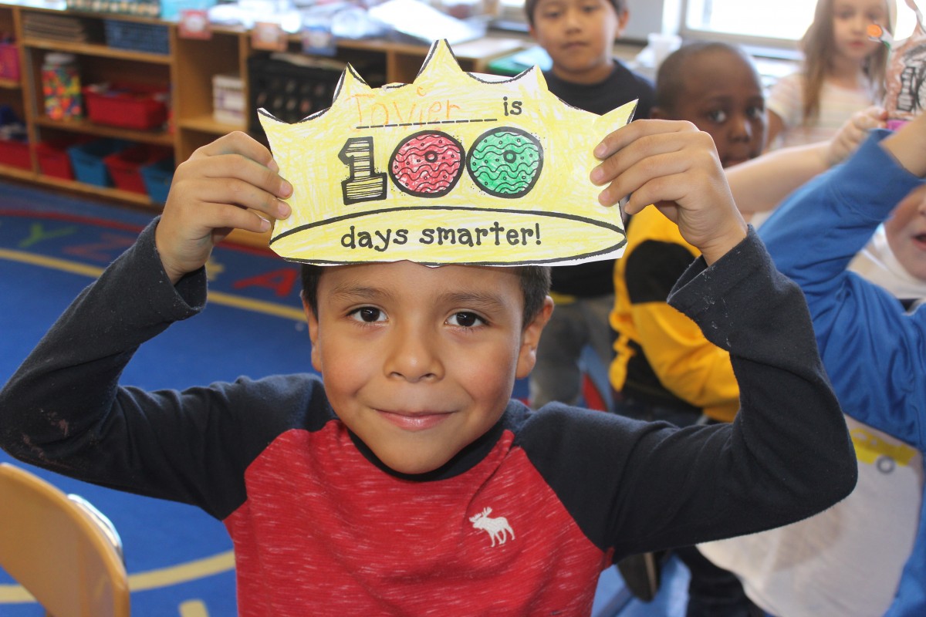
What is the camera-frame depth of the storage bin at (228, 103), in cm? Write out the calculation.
Opposite edges: (229, 75), (228, 124)
True span across the view ≈ 23.0 cm
Span in pixels = √((229 - 228)² + (124 - 75)²) = 49 px
Focal length ≈ 860 px
Distance = focal length · true span / span in pixels = 860 · 23.0 / 49 = 403.7 cm
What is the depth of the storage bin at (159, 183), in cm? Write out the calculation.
Opposite edges: (161, 159), (161, 204)
True span across the view ≈ 22.2 cm
Span in pixels = 204 - 159 = 45 px
Distance = focal length · true span / span in pixels = 860 · 22.2 / 45 = 424.3 cm
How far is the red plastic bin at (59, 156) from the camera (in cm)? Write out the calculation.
Opposite edges: (38, 143), (78, 143)
True span across the view ≈ 21.6 cm
Span in pixels = 78 - 38 = 40 px
Distance = focal length · true span / span in pixels = 860 · 21.6 / 40 = 464.4 cm
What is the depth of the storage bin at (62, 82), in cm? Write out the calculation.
Opposite edges: (58, 52), (63, 119)
True span across the view ≈ 35.2 cm
Span in pixels = √((63 - 58)² + (119 - 52)²) = 67 px
Distance = focal length · true span / span in pixels = 860 · 35.2 / 67 = 451.8 cm
